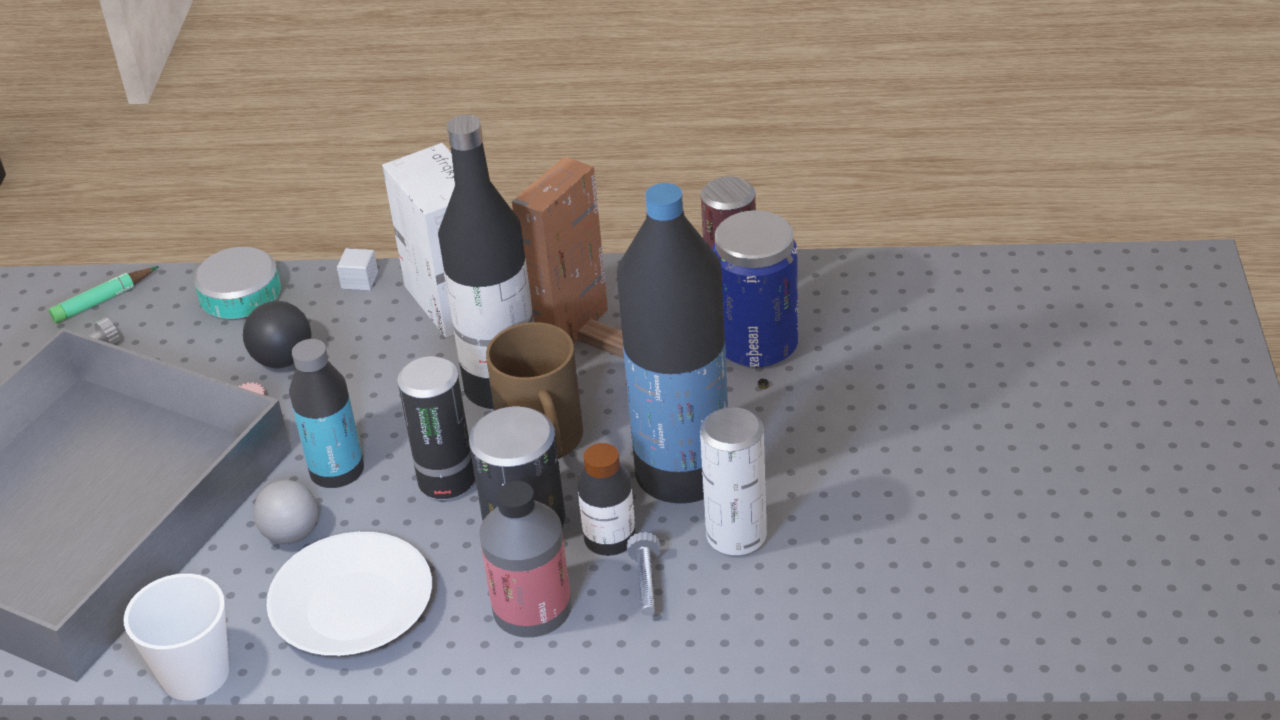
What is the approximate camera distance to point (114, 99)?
3571 mm

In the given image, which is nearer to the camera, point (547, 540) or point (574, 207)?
point (547, 540)

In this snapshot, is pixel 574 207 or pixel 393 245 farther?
pixel 393 245

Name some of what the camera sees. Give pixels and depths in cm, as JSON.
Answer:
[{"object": "bolt", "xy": [645, 555], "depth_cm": 162.9}, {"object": "ball", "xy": [275, 333], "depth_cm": 183.5}]

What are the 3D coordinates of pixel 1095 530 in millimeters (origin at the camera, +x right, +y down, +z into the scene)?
(396, 148, 1644)

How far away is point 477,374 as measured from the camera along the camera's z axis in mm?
1789

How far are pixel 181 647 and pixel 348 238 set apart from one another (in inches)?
68.59

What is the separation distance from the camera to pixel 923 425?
1758 mm

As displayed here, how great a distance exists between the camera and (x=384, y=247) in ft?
10.379

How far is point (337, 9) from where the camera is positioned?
148.51 inches

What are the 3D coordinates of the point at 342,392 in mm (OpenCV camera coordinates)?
(-266, 29, 1690)

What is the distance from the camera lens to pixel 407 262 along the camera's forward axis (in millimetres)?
1921

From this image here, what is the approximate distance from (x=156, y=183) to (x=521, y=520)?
2.022m

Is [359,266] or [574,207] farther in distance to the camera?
[359,266]

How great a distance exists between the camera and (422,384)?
1643 millimetres

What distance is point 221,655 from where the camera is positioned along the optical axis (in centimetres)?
155.3

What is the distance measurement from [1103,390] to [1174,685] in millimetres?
353

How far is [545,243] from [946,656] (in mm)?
538
